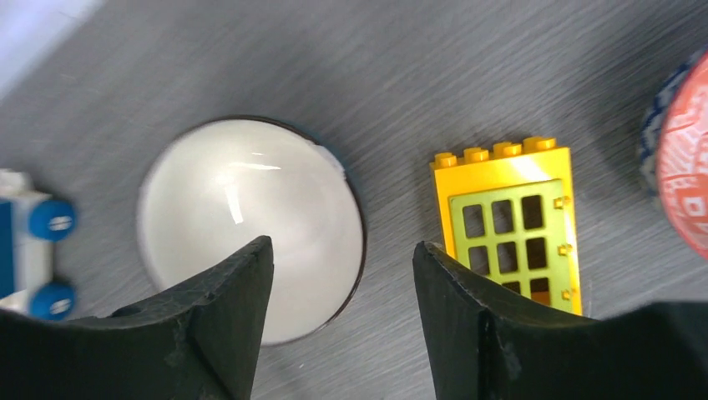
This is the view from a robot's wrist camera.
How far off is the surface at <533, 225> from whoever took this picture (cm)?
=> roughly 18.5 centimeters
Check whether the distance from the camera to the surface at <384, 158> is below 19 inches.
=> yes
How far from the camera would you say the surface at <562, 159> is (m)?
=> roughly 0.174 meters
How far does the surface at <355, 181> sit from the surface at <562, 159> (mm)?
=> roughly 111 millimeters
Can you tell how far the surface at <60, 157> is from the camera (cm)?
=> roughly 24.4 centimeters
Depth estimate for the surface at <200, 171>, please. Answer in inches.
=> roughly 7.3 inches
